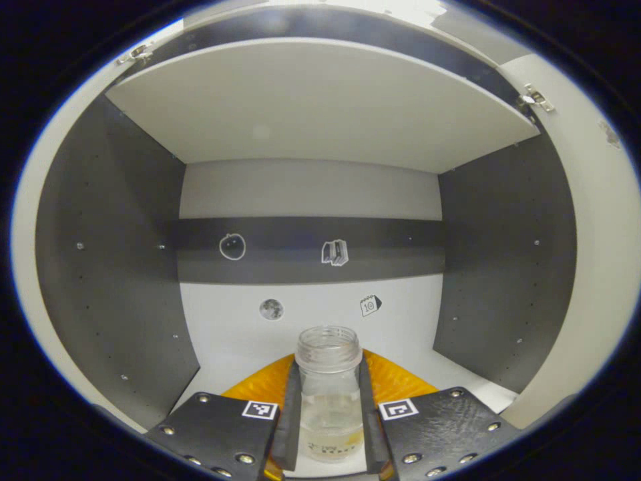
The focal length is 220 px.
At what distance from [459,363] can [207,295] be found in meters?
0.492

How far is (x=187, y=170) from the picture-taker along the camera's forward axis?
12.18 inches

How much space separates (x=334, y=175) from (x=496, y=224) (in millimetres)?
291

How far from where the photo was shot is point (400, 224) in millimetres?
371

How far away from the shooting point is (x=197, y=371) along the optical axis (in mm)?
284

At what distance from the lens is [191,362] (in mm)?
275

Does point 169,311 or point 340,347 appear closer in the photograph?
point 340,347

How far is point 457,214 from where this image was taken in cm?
34.4

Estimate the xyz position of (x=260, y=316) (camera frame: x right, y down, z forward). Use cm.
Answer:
(-10.2, 14.5, 33.1)

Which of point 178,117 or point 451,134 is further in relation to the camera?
point 451,134

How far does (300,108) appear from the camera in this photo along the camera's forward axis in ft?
0.647

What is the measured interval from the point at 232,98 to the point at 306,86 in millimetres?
79

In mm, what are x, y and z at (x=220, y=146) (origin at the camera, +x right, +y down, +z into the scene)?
(-155, -164, 274)

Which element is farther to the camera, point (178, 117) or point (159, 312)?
point (159, 312)

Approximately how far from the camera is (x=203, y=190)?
0.317 meters

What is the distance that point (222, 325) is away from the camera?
0.317 metres

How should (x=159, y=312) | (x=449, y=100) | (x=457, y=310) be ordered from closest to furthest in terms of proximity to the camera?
(x=449, y=100) → (x=159, y=312) → (x=457, y=310)

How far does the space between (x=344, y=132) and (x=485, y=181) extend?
0.247 m

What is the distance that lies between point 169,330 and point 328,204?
351mm

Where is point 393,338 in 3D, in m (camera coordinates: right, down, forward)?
(0.145, 0.222, 0.368)

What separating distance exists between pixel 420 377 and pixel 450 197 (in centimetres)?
40.4

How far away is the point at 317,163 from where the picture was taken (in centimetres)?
35.3

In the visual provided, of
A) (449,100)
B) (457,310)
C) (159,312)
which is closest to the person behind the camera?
(449,100)
